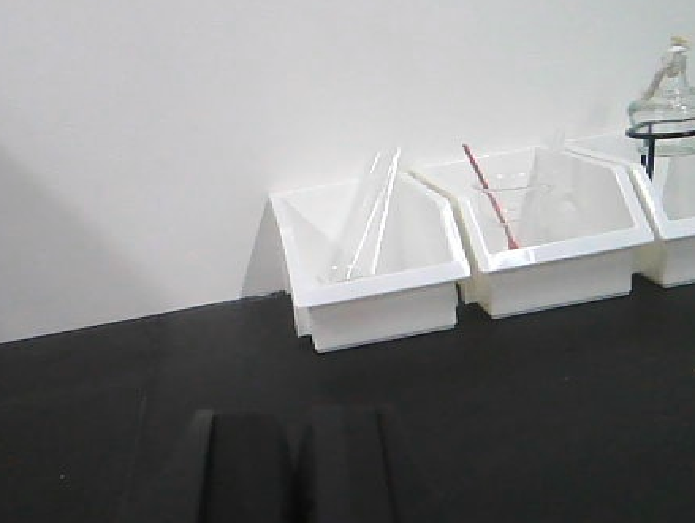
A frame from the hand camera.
Operator: Please verify whether the lens is less than 2000 millimeters from the point at column 7, row 7. Answer in JSON.
Robot: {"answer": true}
Operator: Is the point at column 592, row 430 nearer the camera than the point at column 35, row 56 is? Answer in JSON.
Robot: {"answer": true}
Operator: So how far away from us is the point at column 100, row 257 in this picture? Answer in millimetres. Answer in JSON.
Robot: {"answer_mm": 849}
Operator: Checking: how far is the point at column 274, row 244 from my camera right now? Answer in millimetres. Answer in JSON.
Robot: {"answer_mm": 879}
Operator: Estimate the distance from the camera to the point at column 426, row 252. Answer in millimetres. Answer in JSON.
Robot: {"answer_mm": 743}
